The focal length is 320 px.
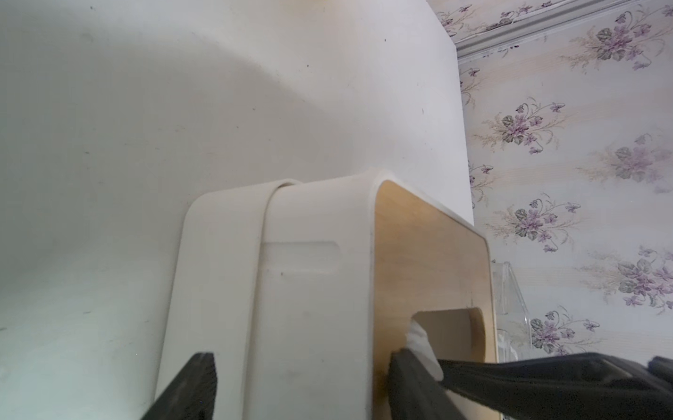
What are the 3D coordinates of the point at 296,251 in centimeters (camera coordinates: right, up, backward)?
(-1.4, -1.3, -11.0)

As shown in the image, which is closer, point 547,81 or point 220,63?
point 220,63

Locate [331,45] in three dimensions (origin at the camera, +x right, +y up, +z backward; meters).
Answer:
(-0.006, 0.145, -0.289)

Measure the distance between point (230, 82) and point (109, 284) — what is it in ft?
0.401

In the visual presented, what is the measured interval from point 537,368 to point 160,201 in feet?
0.608

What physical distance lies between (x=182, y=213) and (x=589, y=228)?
2.833ft

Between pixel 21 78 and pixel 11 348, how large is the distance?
0.296 ft

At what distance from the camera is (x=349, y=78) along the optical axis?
1.033ft

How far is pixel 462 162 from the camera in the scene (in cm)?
70.9

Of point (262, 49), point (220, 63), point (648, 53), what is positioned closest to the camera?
point (220, 63)

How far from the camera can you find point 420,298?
0.125m

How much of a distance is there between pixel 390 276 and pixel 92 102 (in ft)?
0.448

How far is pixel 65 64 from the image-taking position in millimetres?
114

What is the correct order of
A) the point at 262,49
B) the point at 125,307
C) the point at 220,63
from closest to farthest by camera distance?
1. the point at 125,307
2. the point at 220,63
3. the point at 262,49

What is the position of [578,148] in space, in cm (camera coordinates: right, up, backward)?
(52.7, 13.0, -75.3)

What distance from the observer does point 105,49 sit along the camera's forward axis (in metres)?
0.127

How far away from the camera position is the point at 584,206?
75.6 cm

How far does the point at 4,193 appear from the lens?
0.325 ft

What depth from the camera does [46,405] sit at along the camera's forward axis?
0.358 feet

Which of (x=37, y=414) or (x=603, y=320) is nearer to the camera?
(x=37, y=414)

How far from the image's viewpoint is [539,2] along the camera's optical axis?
0.704 metres

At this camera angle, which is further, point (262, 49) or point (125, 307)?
point (262, 49)

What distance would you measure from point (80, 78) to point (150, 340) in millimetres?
111
